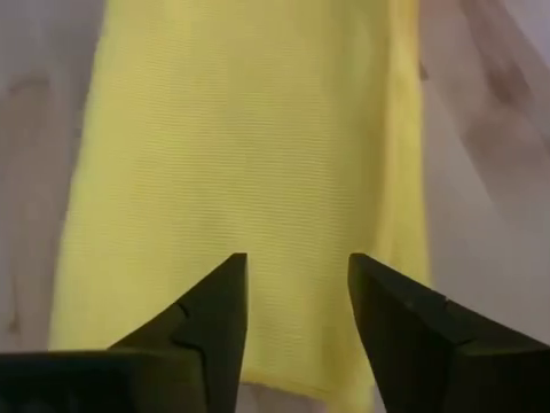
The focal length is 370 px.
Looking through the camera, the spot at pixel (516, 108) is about 197 mm away.
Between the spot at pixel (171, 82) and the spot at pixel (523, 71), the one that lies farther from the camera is the spot at pixel (171, 82).
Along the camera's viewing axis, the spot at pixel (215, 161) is 215 mm out.
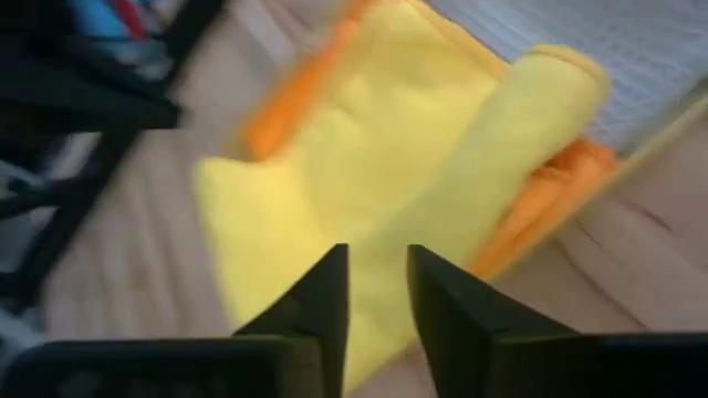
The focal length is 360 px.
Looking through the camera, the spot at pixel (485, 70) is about 189 mm away.
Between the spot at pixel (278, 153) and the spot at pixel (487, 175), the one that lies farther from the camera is the spot at pixel (278, 153).
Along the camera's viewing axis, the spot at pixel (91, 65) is 169 mm out.
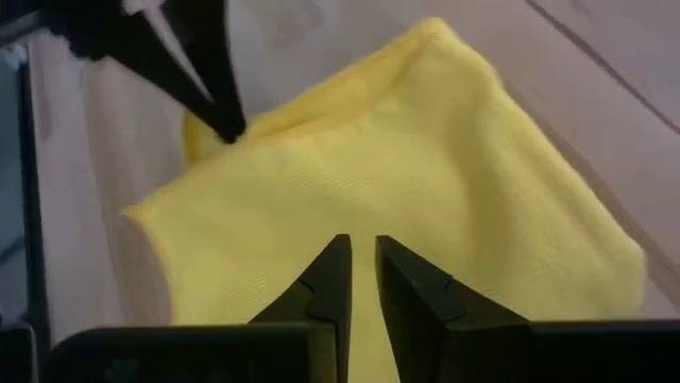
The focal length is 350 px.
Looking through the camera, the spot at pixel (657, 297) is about 127 mm away.
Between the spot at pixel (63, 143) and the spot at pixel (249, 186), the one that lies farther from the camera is the spot at pixel (63, 143).
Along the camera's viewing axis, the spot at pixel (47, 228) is 268 mm out.
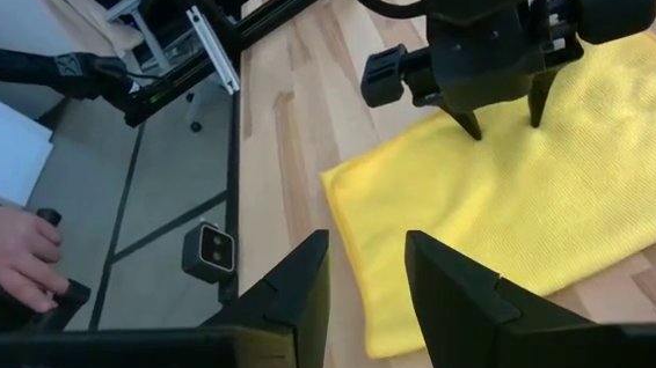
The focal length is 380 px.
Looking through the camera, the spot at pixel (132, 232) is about 2209 mm away.
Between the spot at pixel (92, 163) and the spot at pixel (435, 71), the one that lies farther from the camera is the spot at pixel (92, 163).
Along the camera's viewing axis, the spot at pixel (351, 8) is 554 mm out.
